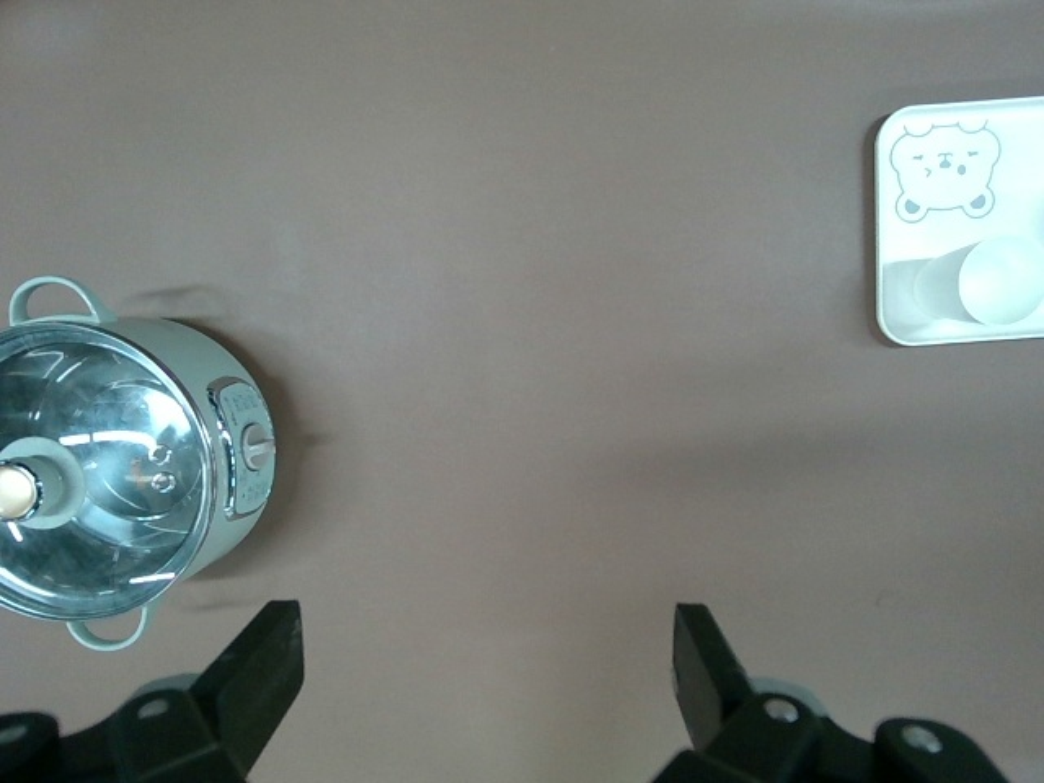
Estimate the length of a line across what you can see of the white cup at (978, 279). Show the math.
True size ≈ 6.6 cm
Edges: (978, 243), (978, 322)
Size in pixels = 322 − 243 = 79 px
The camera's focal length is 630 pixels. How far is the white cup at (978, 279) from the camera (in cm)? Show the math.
Depth = focal length × true size ÷ size in pixels = 630 × 6.6 ÷ 79 = 52.6 cm
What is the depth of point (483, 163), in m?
0.598
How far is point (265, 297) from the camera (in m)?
0.614
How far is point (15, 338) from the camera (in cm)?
48.8
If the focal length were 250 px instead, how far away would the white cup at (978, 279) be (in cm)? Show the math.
Depth = focal length × true size ÷ size in pixels = 250 × 6.6 ÷ 79 = 20.9 cm
